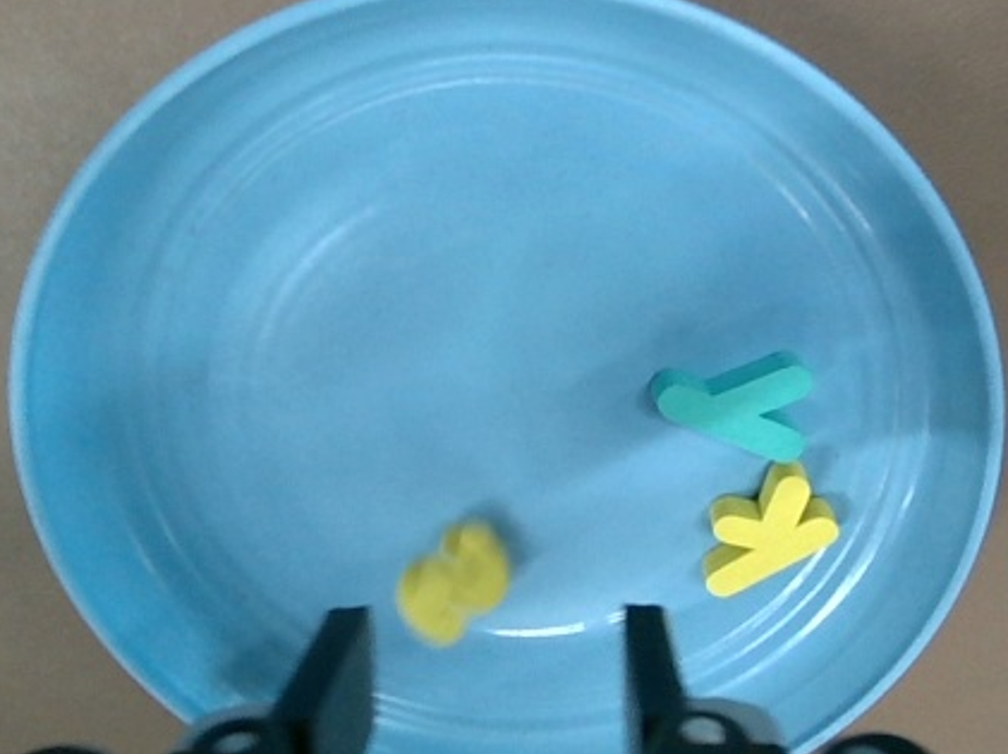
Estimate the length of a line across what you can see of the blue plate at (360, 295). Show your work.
True span ≈ 19.4 cm
Edge pixels: (77, 175), (942, 614)
Span in the image = √((942 - 77)² + (614 - 175)²) = 970 px
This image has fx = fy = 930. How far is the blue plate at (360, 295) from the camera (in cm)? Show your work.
Distance from the camera = focal length · true span / span in the image = 930 · 19.4 / 970 = 18.6 cm
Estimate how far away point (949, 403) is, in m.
0.189
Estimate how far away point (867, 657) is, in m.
0.208
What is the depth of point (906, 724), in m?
0.244
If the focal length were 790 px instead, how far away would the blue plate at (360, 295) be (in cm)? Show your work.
Distance from the camera = focal length · true span / span in the image = 790 · 19.4 / 970 = 15.8 cm
